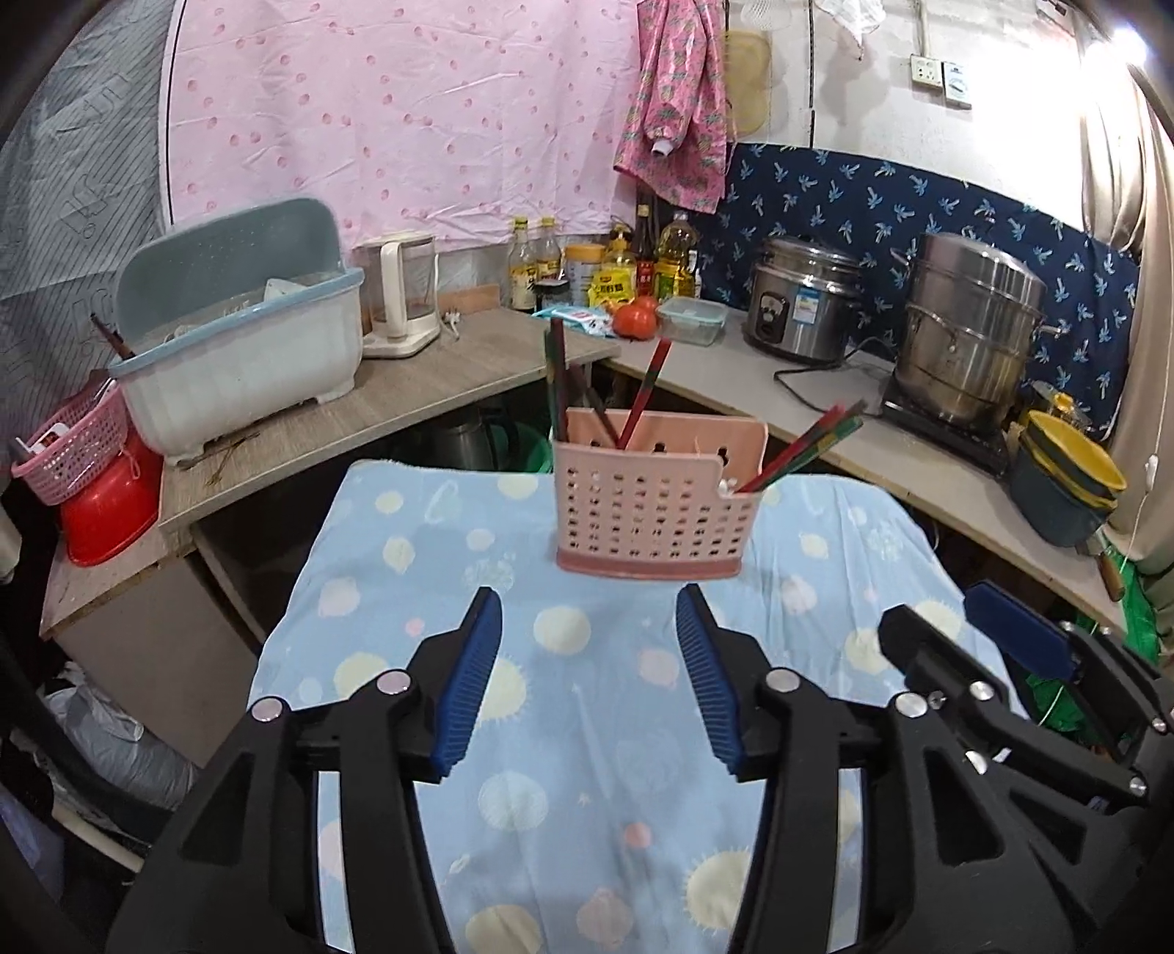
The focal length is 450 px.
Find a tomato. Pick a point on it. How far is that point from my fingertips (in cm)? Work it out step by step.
Where the fingertips would meet: at (585, 594), depth ≈ 13.1 cm
Tomato: at (635, 320), depth ≈ 91.7 cm
Forward = object depth - fingertip depth = 91.7 - 13.1 = 78.6 cm
Right of the fingertips ≈ 10.5 cm
Down from the fingertips ≈ -36.8 cm
Straight-line distance = √(forward² + right² + down²) = √(78.6² + 10.5² + (-36.8)²) = 87.4 cm
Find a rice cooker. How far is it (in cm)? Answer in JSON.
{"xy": [804, 298], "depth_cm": 80.0}
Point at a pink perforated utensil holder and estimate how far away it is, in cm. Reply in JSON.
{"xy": [654, 507], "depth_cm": 38.1}
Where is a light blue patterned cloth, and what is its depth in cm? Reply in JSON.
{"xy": [588, 734], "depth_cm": 29.8}
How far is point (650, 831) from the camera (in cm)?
23.3
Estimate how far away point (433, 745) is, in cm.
6.3
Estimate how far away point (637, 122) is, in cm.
89.7
